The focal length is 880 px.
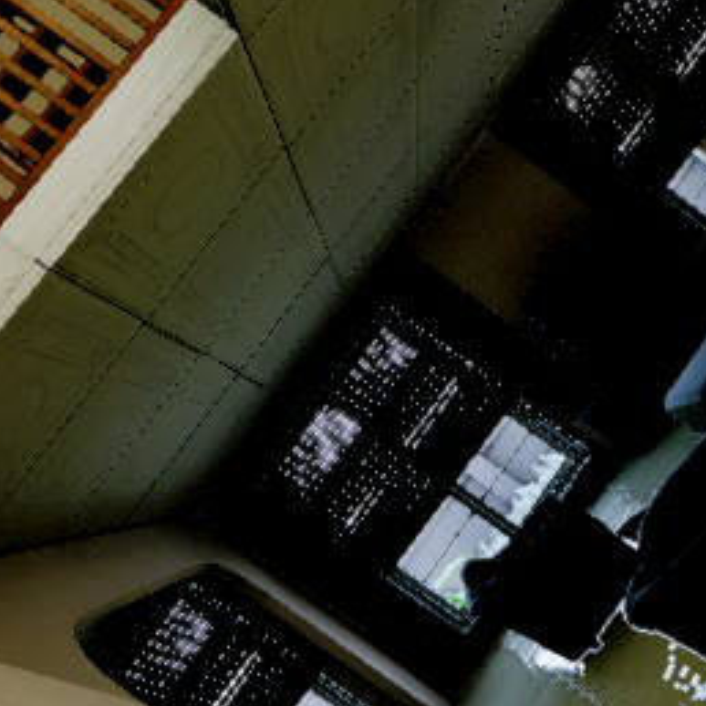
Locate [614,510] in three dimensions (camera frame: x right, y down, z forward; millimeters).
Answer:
(2108, 1265, 6671)

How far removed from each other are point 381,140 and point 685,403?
2.47 meters

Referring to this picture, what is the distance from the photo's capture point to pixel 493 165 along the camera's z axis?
797 centimetres

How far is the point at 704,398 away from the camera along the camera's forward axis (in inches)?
191

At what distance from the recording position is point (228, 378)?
5.92 meters

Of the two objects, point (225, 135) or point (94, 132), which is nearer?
point (94, 132)

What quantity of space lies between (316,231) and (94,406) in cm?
186

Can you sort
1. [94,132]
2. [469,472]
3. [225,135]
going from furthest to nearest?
[469,472] > [225,135] > [94,132]

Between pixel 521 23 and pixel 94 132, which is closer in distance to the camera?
pixel 94 132

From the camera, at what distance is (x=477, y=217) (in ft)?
26.0

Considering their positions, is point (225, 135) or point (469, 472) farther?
point (469, 472)

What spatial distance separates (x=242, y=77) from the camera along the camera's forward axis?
3.34 metres

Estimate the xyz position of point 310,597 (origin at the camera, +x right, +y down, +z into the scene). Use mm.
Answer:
(-313, 2152, 7685)

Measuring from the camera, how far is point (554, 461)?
12.8m

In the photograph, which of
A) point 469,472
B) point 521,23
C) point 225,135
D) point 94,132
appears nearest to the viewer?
point 94,132

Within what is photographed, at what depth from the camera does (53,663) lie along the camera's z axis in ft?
12.0

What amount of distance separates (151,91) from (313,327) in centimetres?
414

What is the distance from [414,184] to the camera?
7042mm

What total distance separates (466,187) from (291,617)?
4.01 metres

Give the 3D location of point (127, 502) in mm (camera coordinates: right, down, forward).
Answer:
(-1339, 947, 5714)

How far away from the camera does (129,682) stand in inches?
301

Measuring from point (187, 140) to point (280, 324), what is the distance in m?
2.95

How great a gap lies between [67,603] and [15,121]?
106 inches
